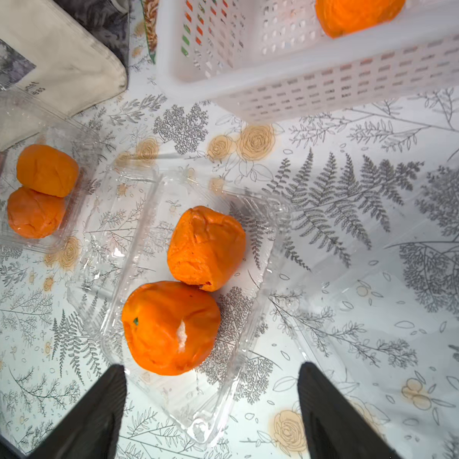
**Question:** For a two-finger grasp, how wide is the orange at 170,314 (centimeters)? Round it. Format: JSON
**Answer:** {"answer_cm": 8}

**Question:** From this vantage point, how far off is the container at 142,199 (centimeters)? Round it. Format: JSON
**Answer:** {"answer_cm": 32}

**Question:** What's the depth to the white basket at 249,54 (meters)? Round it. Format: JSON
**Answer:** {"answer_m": 0.28}

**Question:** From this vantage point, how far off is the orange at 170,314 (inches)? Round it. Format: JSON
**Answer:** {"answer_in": 8}

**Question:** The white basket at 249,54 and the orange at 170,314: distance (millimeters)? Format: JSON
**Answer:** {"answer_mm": 259}

